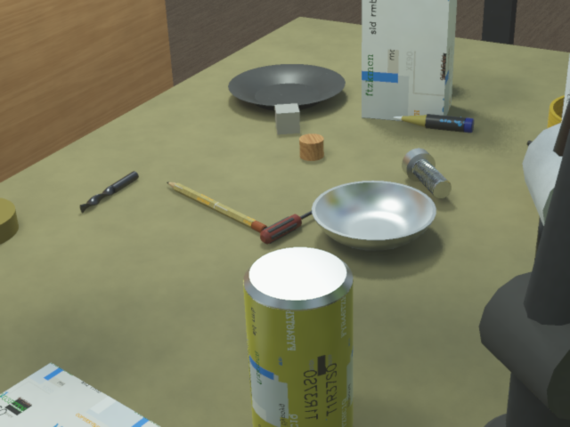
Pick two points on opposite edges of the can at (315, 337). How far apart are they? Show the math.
True size ≈ 6.4 cm
Edge pixels: (247, 337), (353, 337)
Size in pixels = 353 − 247 = 106 px
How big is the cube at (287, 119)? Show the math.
True size ≈ 3.3 cm
Edge pixels: (287, 104), (287, 133)
Size in pixels = 133 − 104 = 29 px
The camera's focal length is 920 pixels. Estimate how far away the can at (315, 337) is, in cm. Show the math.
Distance = focal length × true size / size in pixels = 920 × 6.4 / 106 = 55.5 cm
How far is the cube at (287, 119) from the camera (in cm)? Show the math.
Distance = focal length × true size / size in pixels = 920 × 3.3 / 29 = 104.7 cm
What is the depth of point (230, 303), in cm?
73.8
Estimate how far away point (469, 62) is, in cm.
121.5
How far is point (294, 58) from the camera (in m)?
1.255
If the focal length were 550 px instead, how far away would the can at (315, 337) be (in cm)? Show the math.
Distance = focal length × true size / size in pixels = 550 × 6.4 / 106 = 33.2 cm
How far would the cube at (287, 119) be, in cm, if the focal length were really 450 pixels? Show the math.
Distance = focal length × true size / size in pixels = 450 × 3.3 / 29 = 51.2 cm
